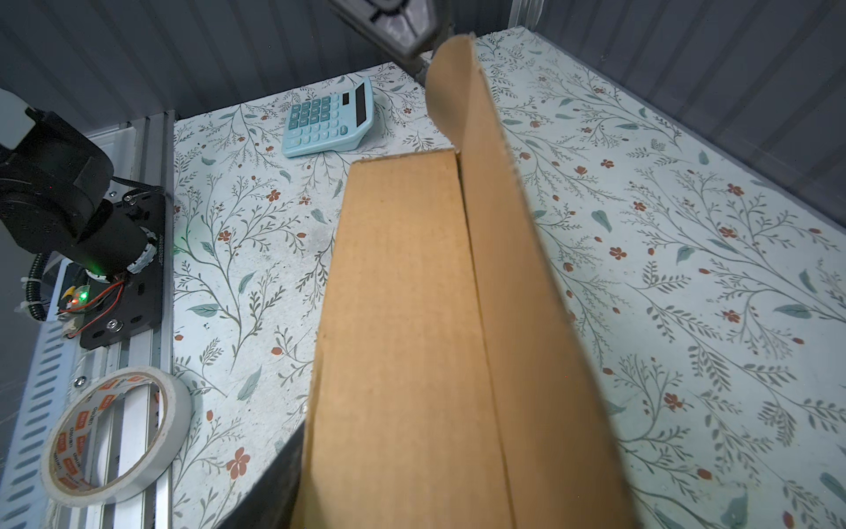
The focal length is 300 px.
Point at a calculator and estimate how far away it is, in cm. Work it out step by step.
Position in the image: (330, 122)
Edge pixels: (282, 142), (372, 107)
Apparent size = √((372 - 282)² + (142 - 107)²) = 97 px
Actual size ≈ 14.3 cm
Depth = focal length · actual size / apparent size = 300 · 14.3 / 97 = 44.2 cm
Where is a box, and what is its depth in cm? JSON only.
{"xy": [459, 430], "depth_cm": 6.4}
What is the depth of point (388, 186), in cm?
11.7
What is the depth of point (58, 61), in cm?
43.7
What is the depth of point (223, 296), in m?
0.324
